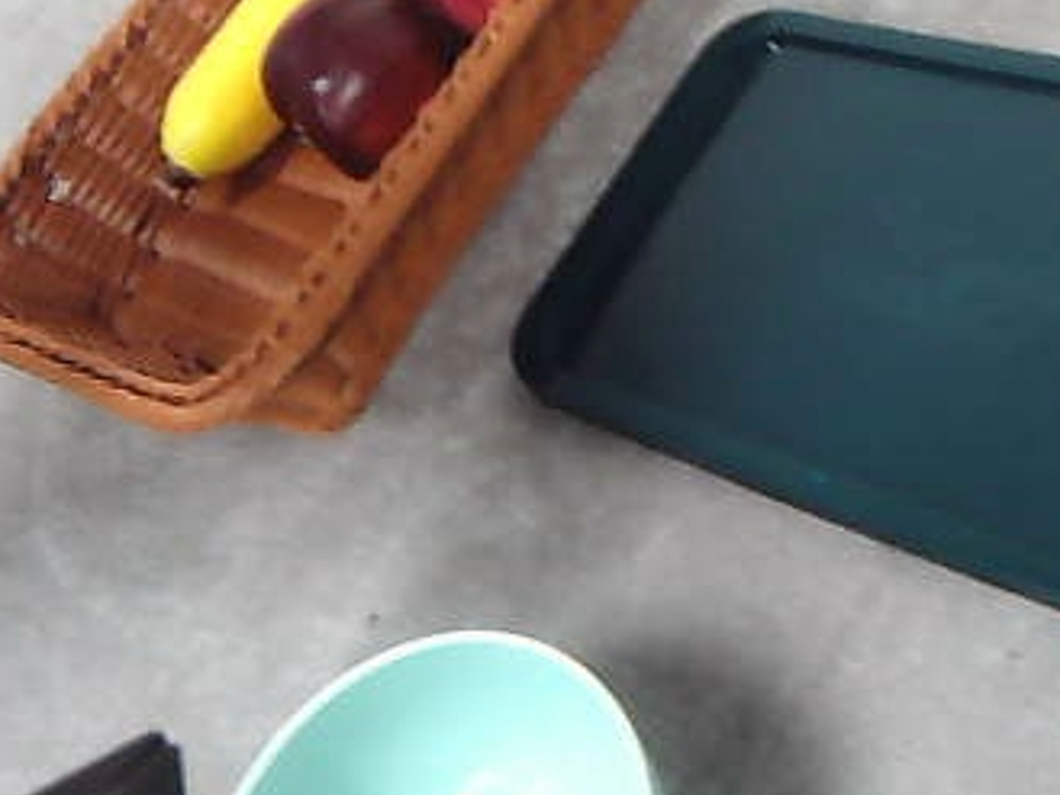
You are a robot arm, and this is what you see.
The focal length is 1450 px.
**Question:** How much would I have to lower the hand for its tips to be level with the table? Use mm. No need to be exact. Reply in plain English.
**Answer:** The drop is 228 millimeters.

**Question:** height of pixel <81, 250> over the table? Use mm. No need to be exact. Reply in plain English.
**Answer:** It's 28 millimeters up.

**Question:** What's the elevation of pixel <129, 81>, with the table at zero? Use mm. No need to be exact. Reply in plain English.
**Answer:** It's 51 millimeters up.

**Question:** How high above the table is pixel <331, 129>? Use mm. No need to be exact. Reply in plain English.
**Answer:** Its height is 49 millimeters.

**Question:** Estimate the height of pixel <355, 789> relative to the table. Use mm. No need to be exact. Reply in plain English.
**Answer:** It's 30 millimeters up.

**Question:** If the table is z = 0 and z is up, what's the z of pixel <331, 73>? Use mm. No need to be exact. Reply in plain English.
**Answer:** Its height is 62 millimeters.

